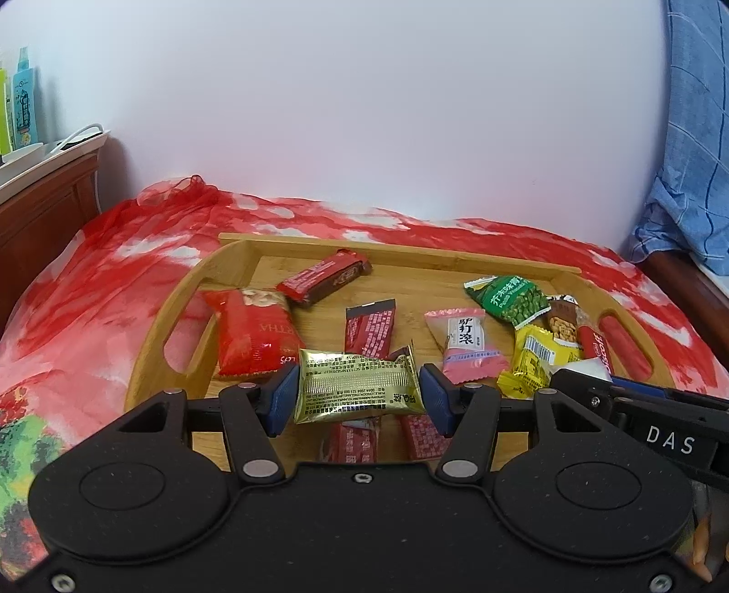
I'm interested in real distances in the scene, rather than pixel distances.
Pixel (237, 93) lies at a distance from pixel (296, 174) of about fifteen centimetres.
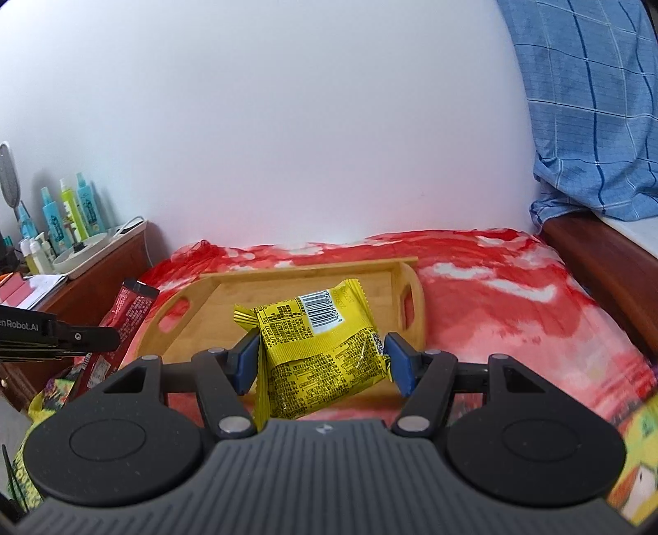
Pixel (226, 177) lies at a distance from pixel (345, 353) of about sixty-two centimetres.
